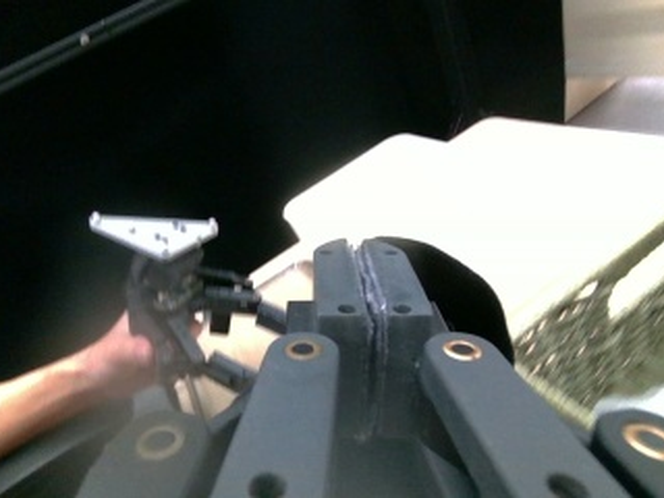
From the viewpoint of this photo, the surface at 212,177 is 135.7 centimetres away.
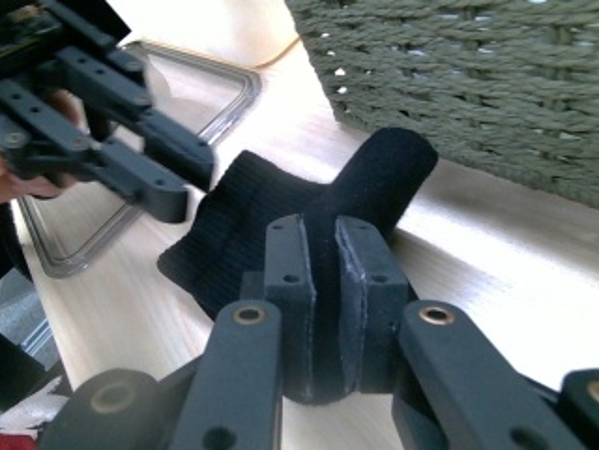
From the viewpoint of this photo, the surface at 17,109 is 14.9 centimetres away.
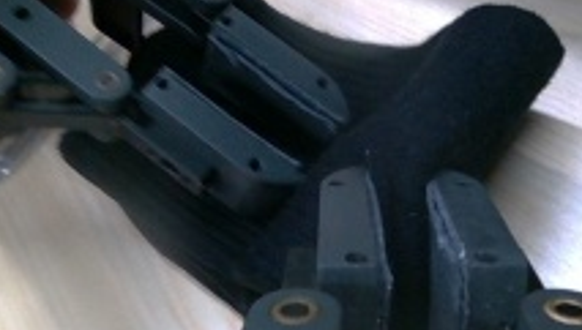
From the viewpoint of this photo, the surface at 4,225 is 22.3 centimetres away.
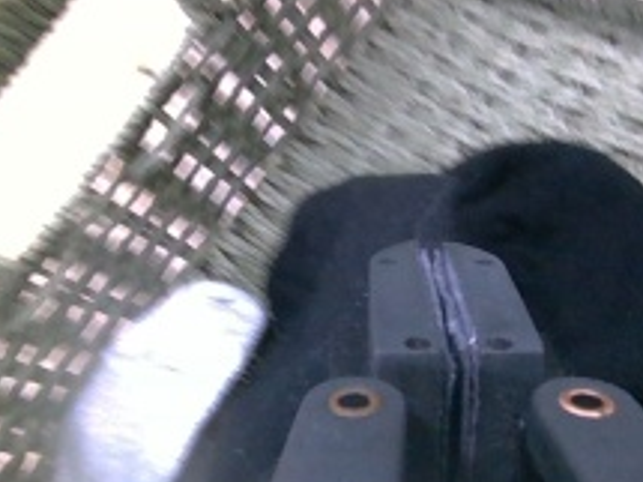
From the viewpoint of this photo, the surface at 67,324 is 19.7 centimetres away.
